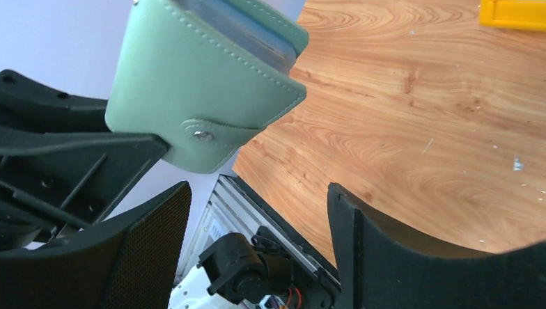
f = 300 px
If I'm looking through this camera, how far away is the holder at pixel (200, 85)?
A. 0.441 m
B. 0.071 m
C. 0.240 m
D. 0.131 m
D
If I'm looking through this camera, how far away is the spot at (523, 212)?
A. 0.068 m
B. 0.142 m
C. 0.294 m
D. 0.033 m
C
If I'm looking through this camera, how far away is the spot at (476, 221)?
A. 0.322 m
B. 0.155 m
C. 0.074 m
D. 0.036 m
A
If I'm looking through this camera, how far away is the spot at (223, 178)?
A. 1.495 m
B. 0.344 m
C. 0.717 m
C
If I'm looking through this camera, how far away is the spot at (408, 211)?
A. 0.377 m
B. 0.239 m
A
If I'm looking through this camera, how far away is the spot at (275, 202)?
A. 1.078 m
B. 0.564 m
B
